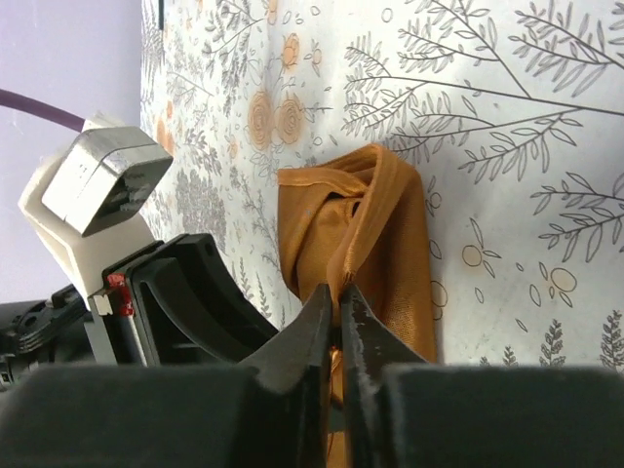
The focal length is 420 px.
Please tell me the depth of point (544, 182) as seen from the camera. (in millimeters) 125 millimeters
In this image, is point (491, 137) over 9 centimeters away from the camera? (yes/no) Yes
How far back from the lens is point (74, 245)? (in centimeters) 18.1 centimeters
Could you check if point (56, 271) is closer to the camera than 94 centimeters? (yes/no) Yes
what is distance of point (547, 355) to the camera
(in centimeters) 12.9 centimeters
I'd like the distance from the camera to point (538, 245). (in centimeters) 12.9 centimeters
